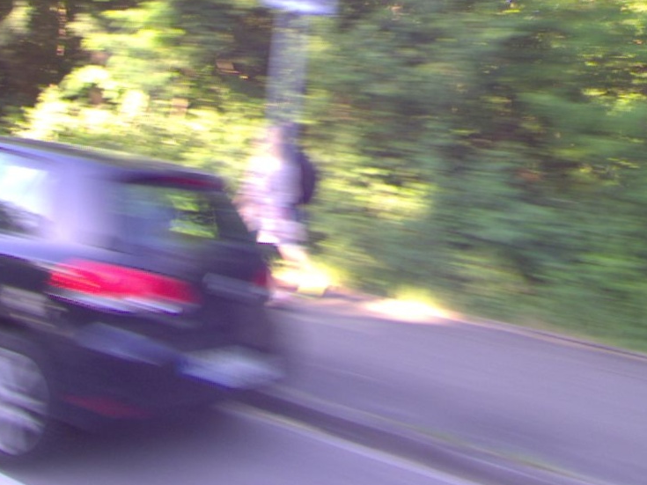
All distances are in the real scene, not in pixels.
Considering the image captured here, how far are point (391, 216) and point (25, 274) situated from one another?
7.06m

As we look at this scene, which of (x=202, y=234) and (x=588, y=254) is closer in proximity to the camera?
(x=202, y=234)

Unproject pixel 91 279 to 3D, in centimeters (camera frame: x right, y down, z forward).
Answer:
(-104, 16, 394)

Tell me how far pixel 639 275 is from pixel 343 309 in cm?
305

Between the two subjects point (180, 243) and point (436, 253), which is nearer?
point (180, 243)

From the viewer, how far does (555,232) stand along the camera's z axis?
988cm

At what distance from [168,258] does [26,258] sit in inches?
25.8

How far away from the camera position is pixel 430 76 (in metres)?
11.2

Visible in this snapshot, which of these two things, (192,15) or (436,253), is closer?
(436,253)

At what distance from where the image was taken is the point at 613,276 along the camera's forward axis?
935 centimetres

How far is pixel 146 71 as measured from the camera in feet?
40.6

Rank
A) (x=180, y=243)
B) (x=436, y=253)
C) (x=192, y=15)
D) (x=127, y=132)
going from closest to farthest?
1. (x=180, y=243)
2. (x=436, y=253)
3. (x=192, y=15)
4. (x=127, y=132)

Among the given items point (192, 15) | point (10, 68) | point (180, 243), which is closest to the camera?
point (180, 243)

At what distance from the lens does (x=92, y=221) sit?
4.07 meters

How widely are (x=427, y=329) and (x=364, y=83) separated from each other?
401 cm

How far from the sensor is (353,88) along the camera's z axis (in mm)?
11035

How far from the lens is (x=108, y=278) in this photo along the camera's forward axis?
4.04 metres

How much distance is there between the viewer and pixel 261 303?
465cm

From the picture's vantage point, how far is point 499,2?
38.4 feet

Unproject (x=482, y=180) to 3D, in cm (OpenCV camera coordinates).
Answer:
(199, -74, 1078)

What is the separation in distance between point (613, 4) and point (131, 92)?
318 inches

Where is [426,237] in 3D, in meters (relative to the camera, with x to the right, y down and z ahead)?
(1.20, -0.07, 10.09)

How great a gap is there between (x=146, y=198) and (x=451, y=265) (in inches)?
230
